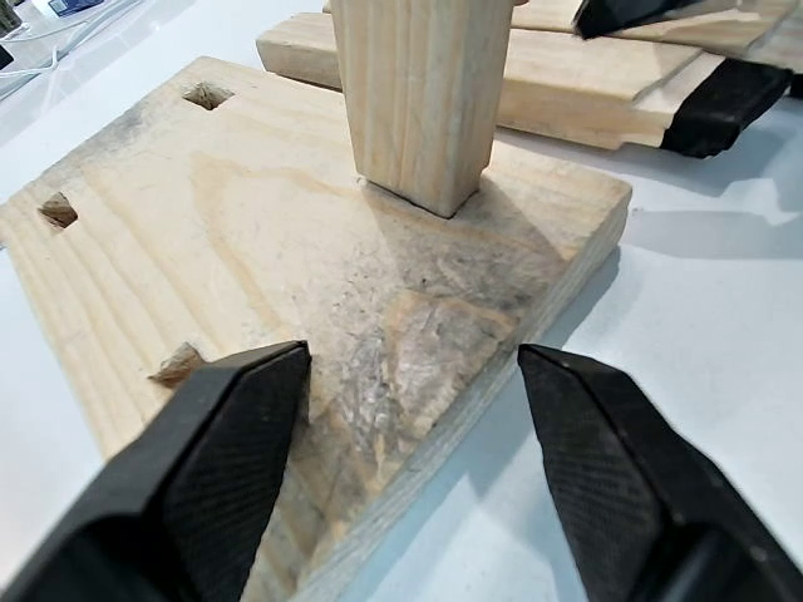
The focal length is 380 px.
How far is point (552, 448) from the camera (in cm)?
7.9
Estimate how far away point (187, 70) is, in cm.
20.1
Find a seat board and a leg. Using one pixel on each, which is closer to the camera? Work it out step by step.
Seat board: pixel (227, 240), depth ≈ 12.8 cm
Leg: pixel (420, 88), depth ≈ 9.4 cm
Depths: 9.4 < 12.8
Answer: leg
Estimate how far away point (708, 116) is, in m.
0.131
